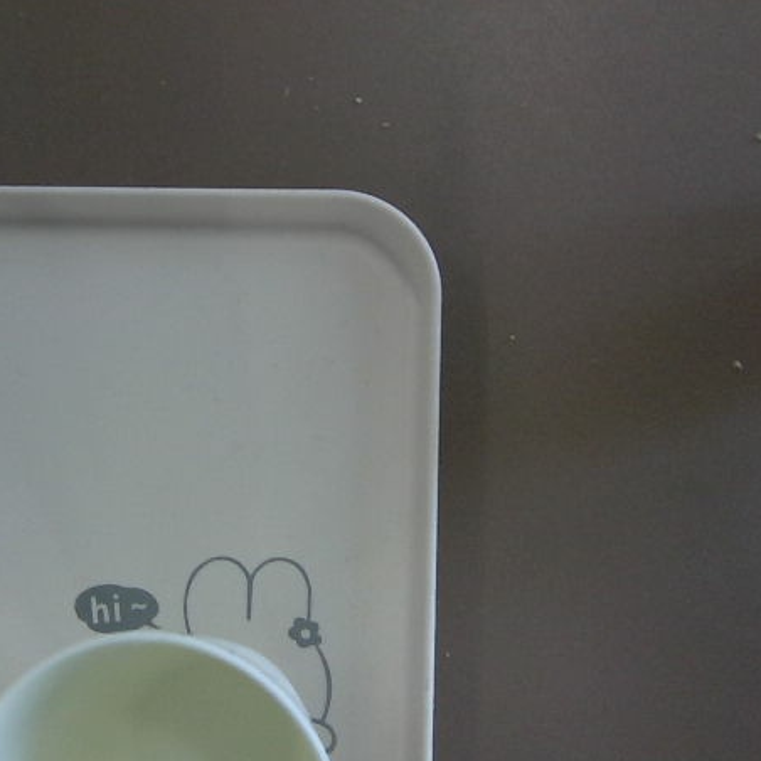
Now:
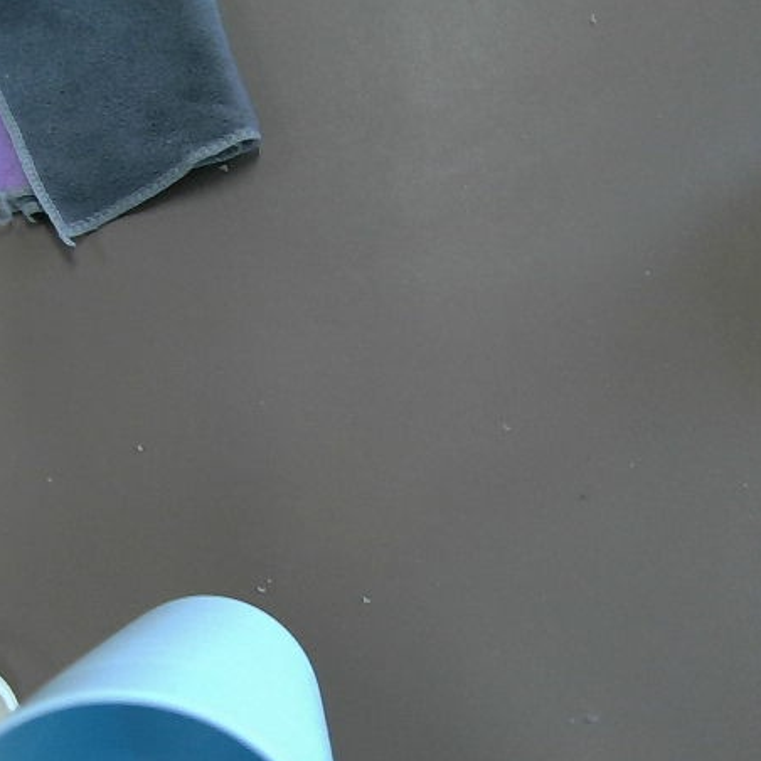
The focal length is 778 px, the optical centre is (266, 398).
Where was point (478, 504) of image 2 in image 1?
out of view
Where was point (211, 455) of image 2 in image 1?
out of view
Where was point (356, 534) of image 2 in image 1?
out of view
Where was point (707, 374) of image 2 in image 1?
out of view
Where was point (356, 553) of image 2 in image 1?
out of view
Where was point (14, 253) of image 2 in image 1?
out of view
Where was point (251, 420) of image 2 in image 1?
out of view
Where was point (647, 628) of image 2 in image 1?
out of view
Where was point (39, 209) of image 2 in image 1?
out of view
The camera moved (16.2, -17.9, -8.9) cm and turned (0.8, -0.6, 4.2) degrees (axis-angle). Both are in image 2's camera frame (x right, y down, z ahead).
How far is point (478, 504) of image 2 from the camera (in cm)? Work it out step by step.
Match in image 1: out of view, so can't triangulate
Depth by eye ≈ 34.0 cm
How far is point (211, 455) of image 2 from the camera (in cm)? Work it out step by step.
Match in image 1: out of view, so can't triangulate
Depth by eye ≈ 35.3 cm
